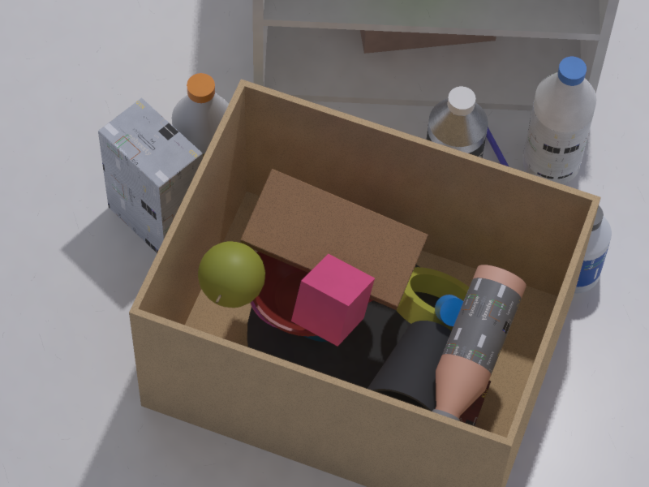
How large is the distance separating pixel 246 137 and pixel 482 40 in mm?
363

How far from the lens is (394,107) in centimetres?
239.8

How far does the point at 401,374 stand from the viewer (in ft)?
6.845

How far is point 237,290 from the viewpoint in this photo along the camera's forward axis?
2.045 metres

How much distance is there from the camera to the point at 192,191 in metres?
2.078

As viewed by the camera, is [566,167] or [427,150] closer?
[427,150]

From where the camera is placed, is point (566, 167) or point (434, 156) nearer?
point (434, 156)

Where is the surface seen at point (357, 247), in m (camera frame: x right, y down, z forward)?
(0.034, 0.005, 2.086)

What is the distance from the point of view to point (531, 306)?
226.7cm

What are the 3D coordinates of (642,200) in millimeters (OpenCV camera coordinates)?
(369, -50, 2343)

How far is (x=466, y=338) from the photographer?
206.4cm

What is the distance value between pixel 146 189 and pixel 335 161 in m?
0.208

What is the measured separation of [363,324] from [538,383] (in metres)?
0.239

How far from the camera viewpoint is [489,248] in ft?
7.352

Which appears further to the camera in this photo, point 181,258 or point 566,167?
point 566,167

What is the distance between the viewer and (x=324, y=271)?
204.5cm

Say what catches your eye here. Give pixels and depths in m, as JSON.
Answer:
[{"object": "cylinder", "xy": [448, 308], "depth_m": 2.123}, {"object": "box", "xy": [146, 170], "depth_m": 2.155}]

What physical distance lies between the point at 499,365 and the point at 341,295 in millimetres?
284
